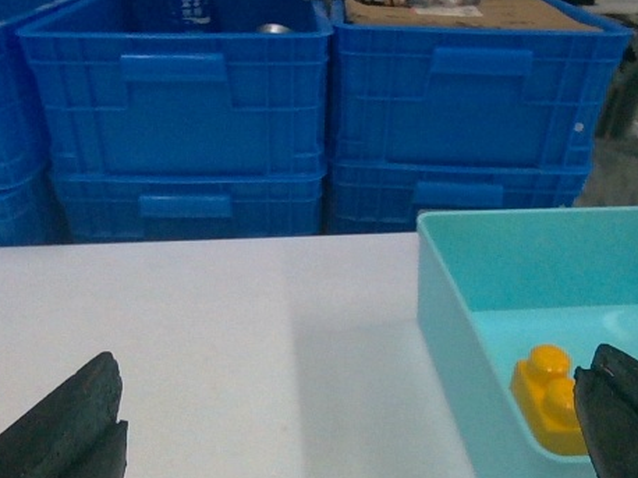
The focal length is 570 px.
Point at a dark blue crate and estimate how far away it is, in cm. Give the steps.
Pixel: (425, 96)
Opposite edges: (333, 73), (609, 80)
Size in pixels = sqrt((609 - 333)^2 + (80 - 73)^2) = 276 px
Physical size: about 30.3 cm
Distance = focal length * physical size / size in pixels = 570 * 30.3 / 276 = 62.6 cm
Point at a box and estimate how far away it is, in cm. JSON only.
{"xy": [555, 296], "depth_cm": 50.1}
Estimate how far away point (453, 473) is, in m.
0.360
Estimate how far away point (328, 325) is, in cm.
48.7
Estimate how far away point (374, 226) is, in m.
0.706
